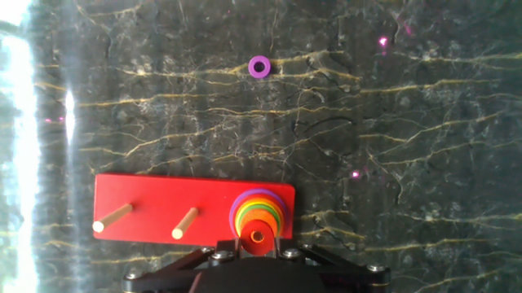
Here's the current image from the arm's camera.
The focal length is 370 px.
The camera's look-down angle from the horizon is 85°.
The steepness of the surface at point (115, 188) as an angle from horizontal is 2°.
